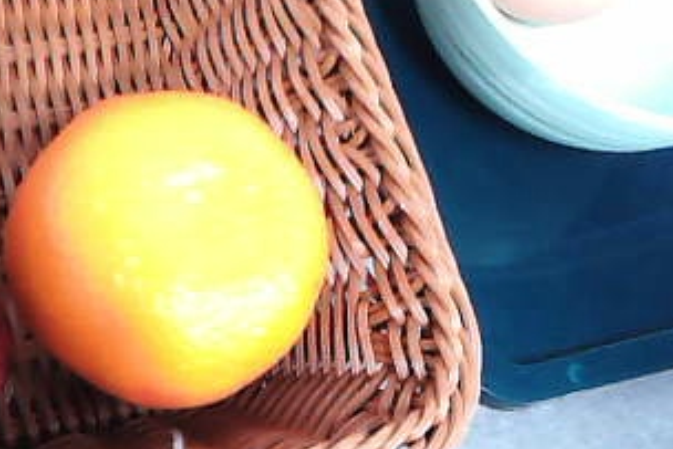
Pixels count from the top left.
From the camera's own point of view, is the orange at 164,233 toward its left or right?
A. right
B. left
B. left
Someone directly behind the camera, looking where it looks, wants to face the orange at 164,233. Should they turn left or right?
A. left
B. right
A. left
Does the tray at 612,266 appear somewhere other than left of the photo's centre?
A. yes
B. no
A. yes
